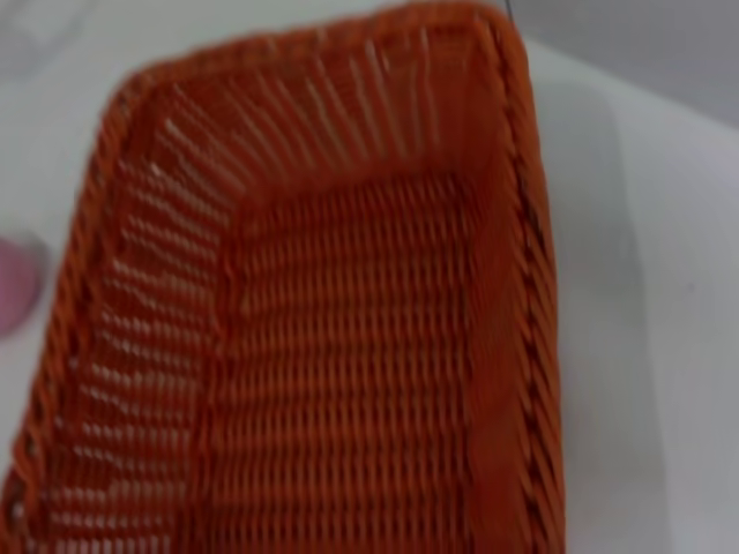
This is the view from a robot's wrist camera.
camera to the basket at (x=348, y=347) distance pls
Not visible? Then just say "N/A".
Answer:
328 mm.
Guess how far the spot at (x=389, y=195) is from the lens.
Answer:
354 mm.
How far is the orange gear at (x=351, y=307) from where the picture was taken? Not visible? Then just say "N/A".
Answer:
N/A
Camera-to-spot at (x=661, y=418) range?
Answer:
281 mm.
